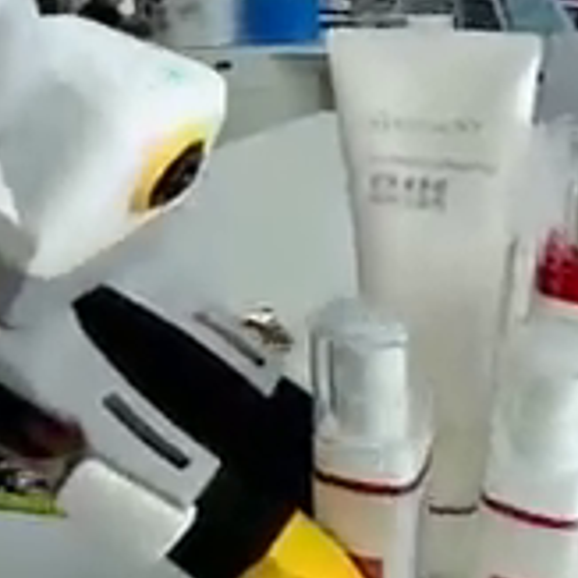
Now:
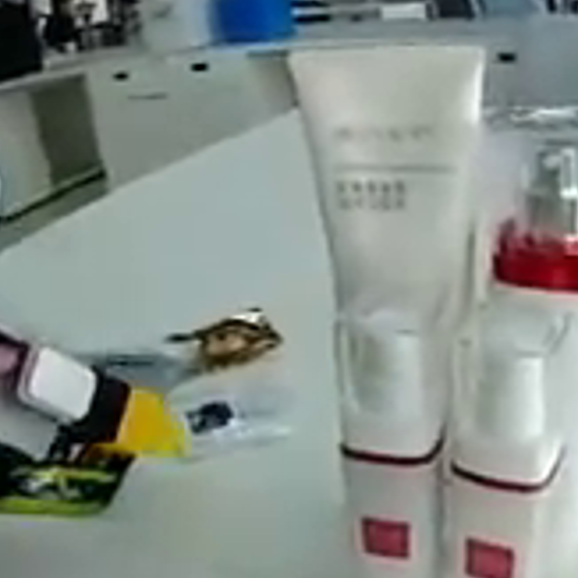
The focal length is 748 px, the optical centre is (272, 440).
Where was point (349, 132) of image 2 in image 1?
[390, 123]
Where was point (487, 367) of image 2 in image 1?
[529, 387]
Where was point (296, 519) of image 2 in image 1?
hidden
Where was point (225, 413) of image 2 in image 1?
hidden
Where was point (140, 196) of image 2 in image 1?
hidden
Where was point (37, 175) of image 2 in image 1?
hidden
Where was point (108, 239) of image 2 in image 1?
hidden
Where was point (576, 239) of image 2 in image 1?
out of view
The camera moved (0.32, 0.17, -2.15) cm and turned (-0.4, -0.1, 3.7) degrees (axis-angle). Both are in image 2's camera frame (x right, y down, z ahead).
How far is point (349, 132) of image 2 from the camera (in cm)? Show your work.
In image 1: (390, 123)
Lens distortion: too large to triangulate
Depth by eye ~ 21.6 cm
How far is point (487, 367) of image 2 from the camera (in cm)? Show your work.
In image 1: (529, 387)
Lens distortion: too large to triangulate
Depth by eye ~ 18.4 cm
